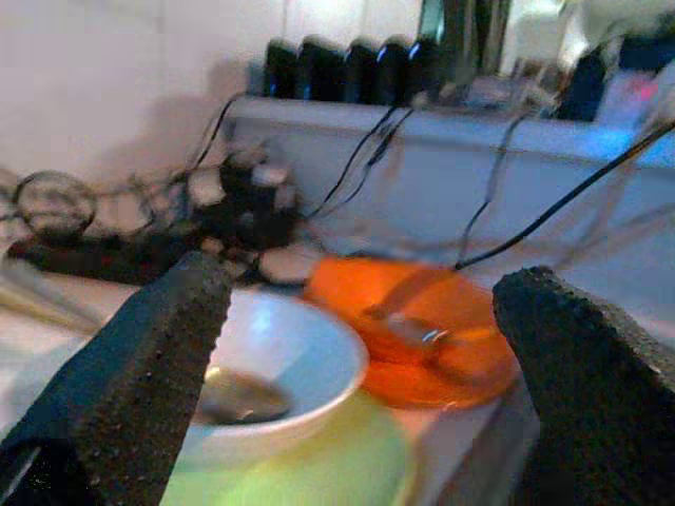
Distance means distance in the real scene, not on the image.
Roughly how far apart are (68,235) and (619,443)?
0.568 meters

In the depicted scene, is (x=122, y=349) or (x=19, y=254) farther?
(x=19, y=254)

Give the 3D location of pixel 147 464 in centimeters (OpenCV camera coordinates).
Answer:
(-2.8, 3.2, 6.4)

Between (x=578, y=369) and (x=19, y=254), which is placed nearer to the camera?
(x=578, y=369)

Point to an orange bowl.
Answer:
[423,327]

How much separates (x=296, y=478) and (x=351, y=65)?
24.08 inches

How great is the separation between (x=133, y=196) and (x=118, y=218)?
0.043 metres

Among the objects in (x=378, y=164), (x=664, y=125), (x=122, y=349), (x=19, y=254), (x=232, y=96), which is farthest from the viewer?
(x=232, y=96)

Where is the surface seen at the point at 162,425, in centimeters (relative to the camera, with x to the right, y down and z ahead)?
(-2.7, 2.8, 6.8)

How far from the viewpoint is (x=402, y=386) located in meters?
0.334

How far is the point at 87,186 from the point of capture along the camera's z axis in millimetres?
630

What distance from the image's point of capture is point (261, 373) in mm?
294

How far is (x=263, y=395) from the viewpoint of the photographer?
0.273 meters

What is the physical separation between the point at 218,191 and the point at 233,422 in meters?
0.457

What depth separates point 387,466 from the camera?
0.245 meters

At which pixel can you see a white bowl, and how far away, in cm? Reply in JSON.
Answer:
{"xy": [278, 365], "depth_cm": 29.6}

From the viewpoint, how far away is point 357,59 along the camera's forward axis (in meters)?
0.672

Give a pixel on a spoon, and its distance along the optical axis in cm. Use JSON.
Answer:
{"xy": [238, 395], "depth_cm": 26.1}

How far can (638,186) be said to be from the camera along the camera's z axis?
419 millimetres

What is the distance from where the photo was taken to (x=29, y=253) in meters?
0.483
